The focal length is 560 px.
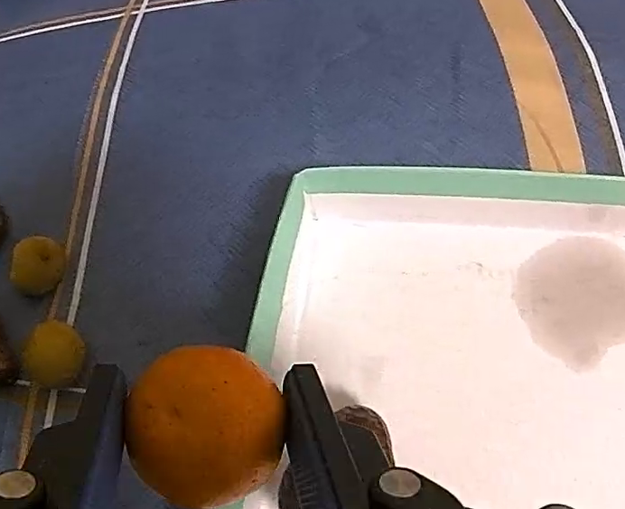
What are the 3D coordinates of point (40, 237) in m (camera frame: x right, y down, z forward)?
(-0.115, -0.007, 0.215)

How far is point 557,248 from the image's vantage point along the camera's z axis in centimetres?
19.7

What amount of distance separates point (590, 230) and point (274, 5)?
196 millimetres

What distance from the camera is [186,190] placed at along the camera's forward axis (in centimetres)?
23.0

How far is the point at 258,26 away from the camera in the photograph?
0.273 metres

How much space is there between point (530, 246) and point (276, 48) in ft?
0.503

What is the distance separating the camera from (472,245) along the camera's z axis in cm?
20.2

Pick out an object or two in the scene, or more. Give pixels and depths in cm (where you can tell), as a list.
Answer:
- dark fruit [359,421]
- large orange [203,426]: 9.9 cm

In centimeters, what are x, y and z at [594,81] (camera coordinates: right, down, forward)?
(13.5, -7.6, 22.5)

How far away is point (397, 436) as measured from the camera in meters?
0.175

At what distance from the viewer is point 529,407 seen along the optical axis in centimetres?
17.3

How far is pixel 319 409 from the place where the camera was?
0.098m

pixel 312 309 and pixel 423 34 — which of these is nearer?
pixel 312 309

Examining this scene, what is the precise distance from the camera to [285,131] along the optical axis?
23.6cm

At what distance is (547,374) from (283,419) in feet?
0.368

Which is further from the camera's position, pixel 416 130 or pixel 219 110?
pixel 219 110

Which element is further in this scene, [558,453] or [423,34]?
[423,34]

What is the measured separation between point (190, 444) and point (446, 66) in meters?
0.204
